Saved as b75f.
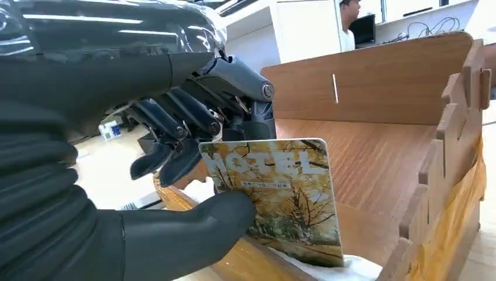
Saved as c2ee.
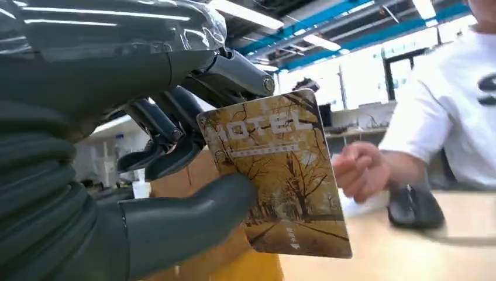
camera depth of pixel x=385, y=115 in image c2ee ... 2.21 m
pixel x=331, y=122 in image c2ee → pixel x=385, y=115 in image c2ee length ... 0.55 m
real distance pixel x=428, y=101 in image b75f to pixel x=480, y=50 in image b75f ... 0.04 m
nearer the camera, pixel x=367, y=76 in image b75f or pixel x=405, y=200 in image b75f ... pixel x=405, y=200 in image b75f
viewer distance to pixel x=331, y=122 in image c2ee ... 2.62 m
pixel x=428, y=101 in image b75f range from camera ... 0.17 m
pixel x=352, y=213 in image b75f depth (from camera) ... 0.15 m
